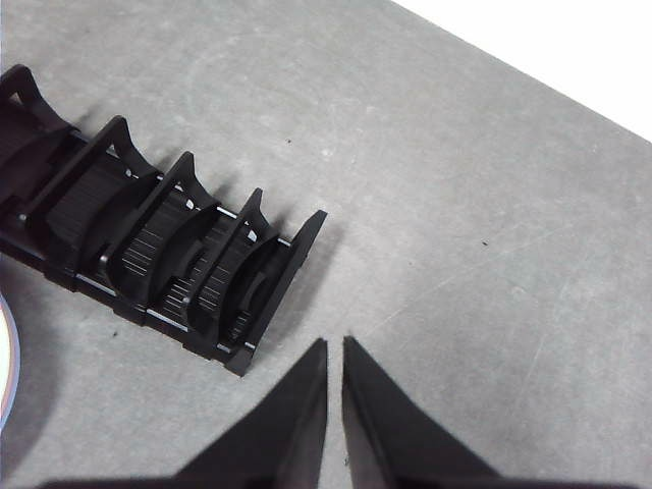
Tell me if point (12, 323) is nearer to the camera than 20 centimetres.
No.
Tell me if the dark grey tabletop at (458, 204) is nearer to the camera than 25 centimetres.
No.
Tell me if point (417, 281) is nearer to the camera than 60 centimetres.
Yes.
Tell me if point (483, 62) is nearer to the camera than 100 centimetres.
Yes.
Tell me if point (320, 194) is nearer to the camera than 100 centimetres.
Yes.
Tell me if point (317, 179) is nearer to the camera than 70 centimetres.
Yes.
